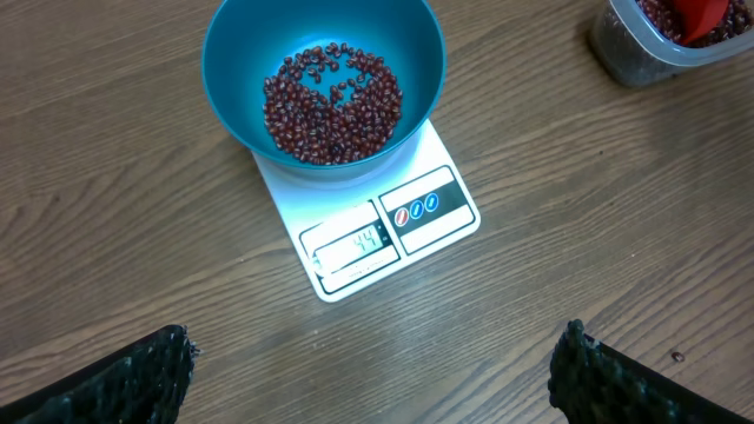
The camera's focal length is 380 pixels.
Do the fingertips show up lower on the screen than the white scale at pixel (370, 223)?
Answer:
Yes.
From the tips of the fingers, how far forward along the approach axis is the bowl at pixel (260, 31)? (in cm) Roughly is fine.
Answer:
Still 26 centimetres.
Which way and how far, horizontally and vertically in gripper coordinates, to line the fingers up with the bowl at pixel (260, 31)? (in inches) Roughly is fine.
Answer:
To line the gripper up with the bowl at pixel (260, 31) in its own frame, it should move 4 inches to the left and 3 inches up.
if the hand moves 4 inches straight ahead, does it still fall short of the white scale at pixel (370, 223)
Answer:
yes
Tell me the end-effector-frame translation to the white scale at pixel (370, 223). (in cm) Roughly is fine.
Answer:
Shift 1 centimetre to the left, 8 centimetres down and 21 centimetres forward.
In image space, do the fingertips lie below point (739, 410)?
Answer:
No.
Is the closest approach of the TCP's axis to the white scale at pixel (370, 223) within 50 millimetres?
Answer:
no
